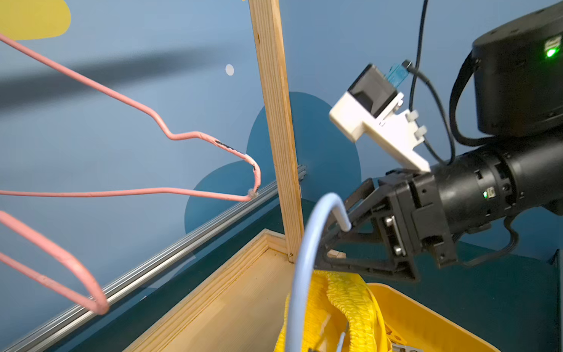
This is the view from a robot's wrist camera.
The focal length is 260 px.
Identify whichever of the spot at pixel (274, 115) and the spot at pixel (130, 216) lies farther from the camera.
spot at pixel (130, 216)
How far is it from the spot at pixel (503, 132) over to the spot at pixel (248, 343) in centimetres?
44.9
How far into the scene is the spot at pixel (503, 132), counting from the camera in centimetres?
18.2
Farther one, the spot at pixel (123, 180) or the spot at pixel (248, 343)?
spot at pixel (123, 180)
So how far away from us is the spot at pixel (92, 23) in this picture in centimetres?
47.9
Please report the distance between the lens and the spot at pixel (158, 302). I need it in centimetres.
54.8
